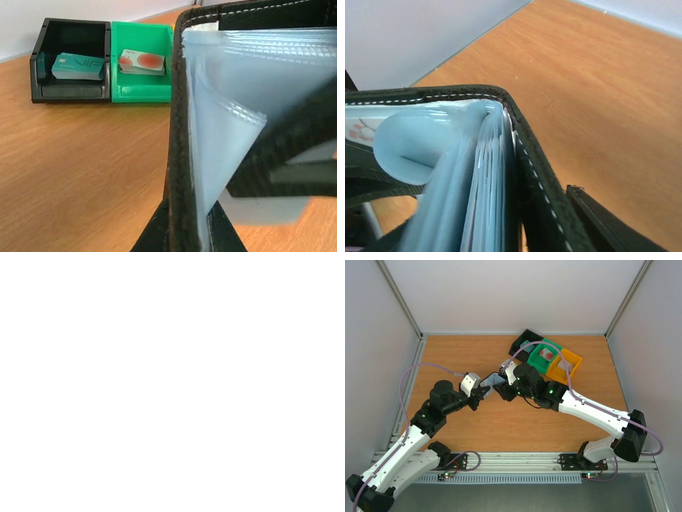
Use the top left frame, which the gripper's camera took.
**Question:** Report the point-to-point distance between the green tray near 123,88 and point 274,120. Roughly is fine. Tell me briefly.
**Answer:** Around 401 mm.

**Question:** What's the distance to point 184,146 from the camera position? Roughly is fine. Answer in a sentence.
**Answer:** That's 71 mm.

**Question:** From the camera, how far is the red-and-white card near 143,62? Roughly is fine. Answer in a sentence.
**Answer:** The red-and-white card near 143,62 sits about 566 mm away.

